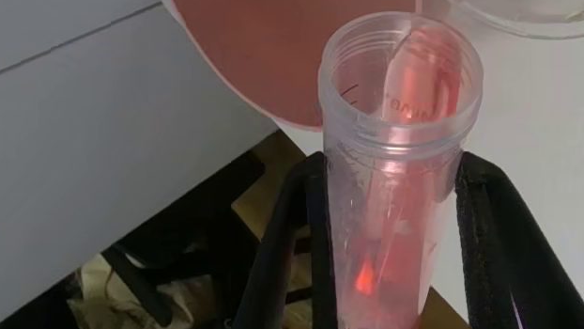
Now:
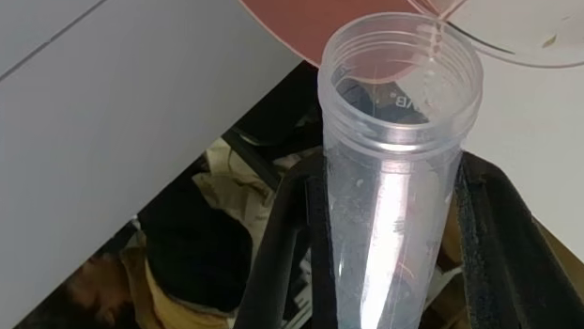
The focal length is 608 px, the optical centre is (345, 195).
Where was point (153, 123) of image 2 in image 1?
[47, 212]
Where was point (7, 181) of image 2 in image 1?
out of view
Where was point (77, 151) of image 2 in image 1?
out of view
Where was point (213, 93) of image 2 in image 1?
[115, 192]
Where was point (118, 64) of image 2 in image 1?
[28, 133]
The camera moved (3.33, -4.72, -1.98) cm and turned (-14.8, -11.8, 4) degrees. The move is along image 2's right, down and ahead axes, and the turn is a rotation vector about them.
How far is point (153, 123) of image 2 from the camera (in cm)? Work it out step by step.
Match in image 1: (47, 212)
Lens distortion: small
With the camera's turn undone = (47, 212) rotated by (14.8, 11.8, -4) degrees = (182, 72)
Disparity in y = 72 - 123 = -51 px
Pixels from centre = 72 - 195 = -123 px
Depth = (focal length * move down - pixels from centre * move ahead) / disparity = (608 * (-4.72) - (-123) * (-1.98)) / (-51) = (-2869.76 - 243.54) / (-51) = -3113.3 / (-51) = 61.0 cm
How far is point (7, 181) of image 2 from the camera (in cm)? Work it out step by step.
Match in image 1: out of view, so can't triangulate
Depth by eye ≈ 47.7 cm
